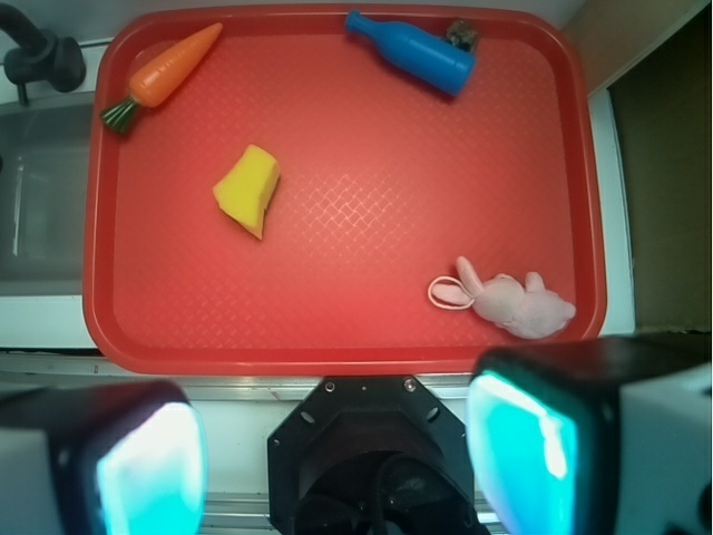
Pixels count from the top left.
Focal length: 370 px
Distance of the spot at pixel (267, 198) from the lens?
281 millimeters
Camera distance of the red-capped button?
I can't tell, because I don't see any red-capped button.
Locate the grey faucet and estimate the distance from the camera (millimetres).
(38, 56), 267 millimeters
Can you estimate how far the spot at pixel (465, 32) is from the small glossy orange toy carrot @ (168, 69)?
248 millimeters
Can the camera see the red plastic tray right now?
yes
